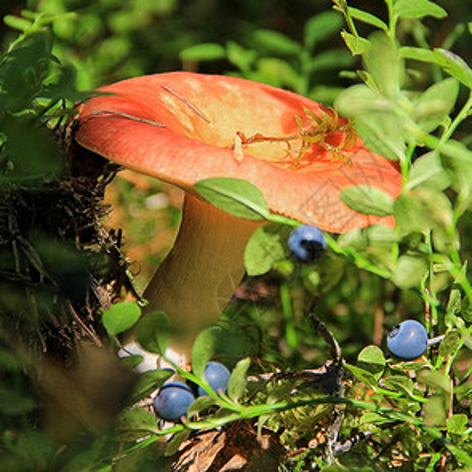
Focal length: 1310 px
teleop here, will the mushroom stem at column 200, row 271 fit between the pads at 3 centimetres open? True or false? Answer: True
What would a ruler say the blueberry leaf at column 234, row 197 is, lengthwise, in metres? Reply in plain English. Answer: At its longest, the blueberry leaf at column 234, row 197 measures roughly 0.014 metres.
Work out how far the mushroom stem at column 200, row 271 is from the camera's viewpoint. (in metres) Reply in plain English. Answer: Along the camera's viewing axis, the mushroom stem at column 200, row 271 is 0.329 metres out.
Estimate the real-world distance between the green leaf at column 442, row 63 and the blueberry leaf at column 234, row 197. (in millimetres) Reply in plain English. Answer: The blueberry leaf at column 234, row 197 lies at a distance from the green leaf at column 442, row 63 of about 58 millimetres.
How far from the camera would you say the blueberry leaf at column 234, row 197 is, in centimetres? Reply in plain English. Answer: The range from the camera to the blueberry leaf at column 234, row 197 is 23.4 centimetres.
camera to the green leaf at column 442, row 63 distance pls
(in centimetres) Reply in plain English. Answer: The green leaf at column 442, row 63 appears at a camera distance of 26.6 centimetres.
